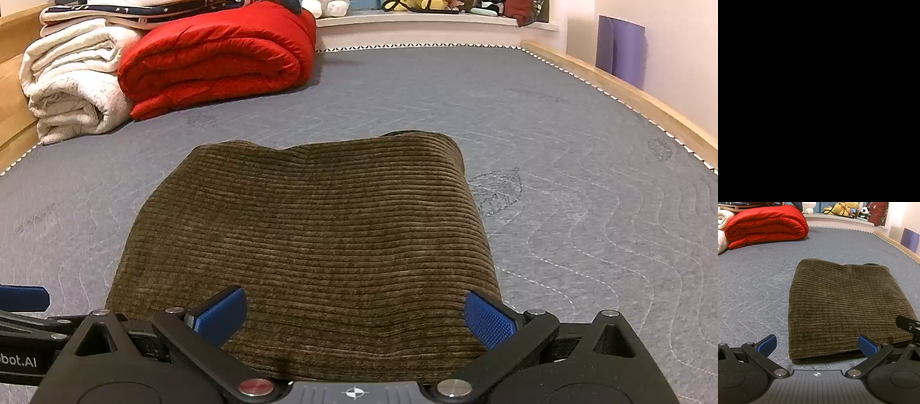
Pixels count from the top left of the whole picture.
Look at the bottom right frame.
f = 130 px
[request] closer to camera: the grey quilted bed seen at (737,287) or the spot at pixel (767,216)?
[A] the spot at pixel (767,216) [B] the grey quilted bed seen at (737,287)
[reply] B
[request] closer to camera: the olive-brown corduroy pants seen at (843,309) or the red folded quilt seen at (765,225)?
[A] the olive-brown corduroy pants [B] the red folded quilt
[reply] A
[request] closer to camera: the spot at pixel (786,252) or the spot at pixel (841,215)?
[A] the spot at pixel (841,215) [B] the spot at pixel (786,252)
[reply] B
